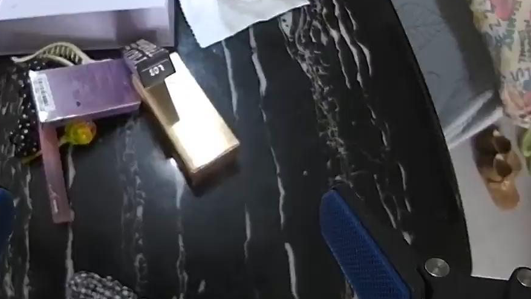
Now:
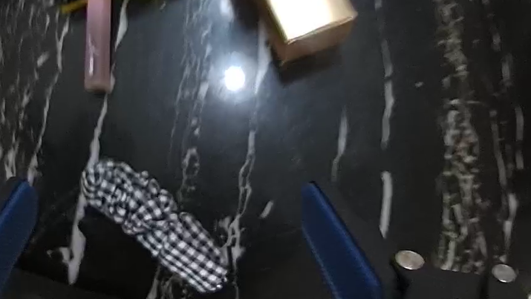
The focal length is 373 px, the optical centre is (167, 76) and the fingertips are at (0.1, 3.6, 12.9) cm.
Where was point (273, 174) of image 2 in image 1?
[201, 262]
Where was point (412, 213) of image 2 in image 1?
[314, 271]
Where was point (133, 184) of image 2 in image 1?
[103, 286]
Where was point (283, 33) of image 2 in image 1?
[190, 166]
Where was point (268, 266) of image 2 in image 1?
out of view
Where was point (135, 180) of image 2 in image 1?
[103, 283]
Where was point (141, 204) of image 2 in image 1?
out of view
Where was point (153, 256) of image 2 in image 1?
out of view
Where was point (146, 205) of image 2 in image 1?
out of view
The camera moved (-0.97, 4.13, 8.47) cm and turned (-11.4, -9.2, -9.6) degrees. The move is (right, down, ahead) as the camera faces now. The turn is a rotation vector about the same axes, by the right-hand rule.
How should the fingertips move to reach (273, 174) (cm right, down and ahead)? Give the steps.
In image 1: (201, 262)
Lens distortion: too large to triangulate
Estimated depth: about 20.2 cm
Right of the camera: about 6.0 cm
Down from the camera: about 5.6 cm
From the fingertips = (right, down, depth) - fingertips = (6.0, 5.6, 20.2) - (0.1, 3.6, 12.9) = (5.9, 2.0, 7.3) cm
Would closing now pinch that exact spot? no
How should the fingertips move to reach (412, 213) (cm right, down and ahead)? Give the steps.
In image 1: (314, 271)
Lens distortion: too large to triangulate
Estimated depth: about 17.8 cm
Right of the camera: about 14.7 cm
Down from the camera: about 8.3 cm
From the fingertips = (right, down, depth) - fingertips = (14.7, 8.3, 17.8) - (0.1, 3.6, 12.9) = (14.6, 4.7, 4.9) cm
Would closing now pinch that exact spot? no
